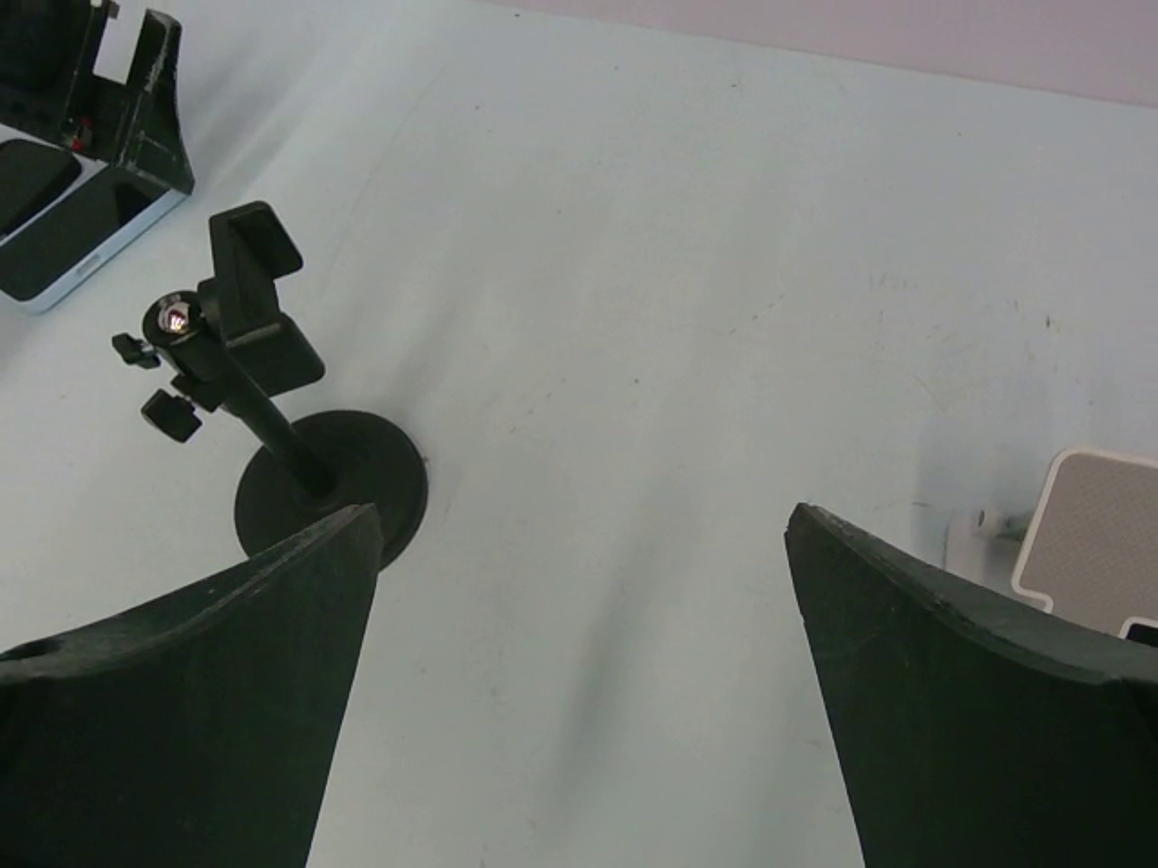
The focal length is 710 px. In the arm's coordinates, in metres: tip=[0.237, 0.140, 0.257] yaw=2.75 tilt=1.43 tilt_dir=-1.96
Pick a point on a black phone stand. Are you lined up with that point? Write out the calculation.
Black phone stand: pixel (236, 351)
Spot straight below the gripper: (622, 717)
Error right in the picture ~ -0.130 m
Error up in the picture ~ 0.095 m
Picture right, in the arm's axes = (cos(yaw), sin(yaw)) = (cos(2.75), sin(2.75)) = (-0.924, 0.382)
Picture up, in the arm's axes = (-sin(yaw), cos(yaw)) = (-0.382, -0.924)
Move = error right * picture right + error up * picture up = -0.130 * (-0.924, 0.382) + 0.095 * (-0.382, -0.924) = (0.084, -0.137) m
New position = tip + move = (0.237, 0.140) + (0.084, -0.137) = (0.321, 0.003) m
Distance to move = sqrt(0.084**2 + (-0.137)**2) = 0.161 m
Lined up (within 0.02 m)? 0.161 >= 0.02, so no
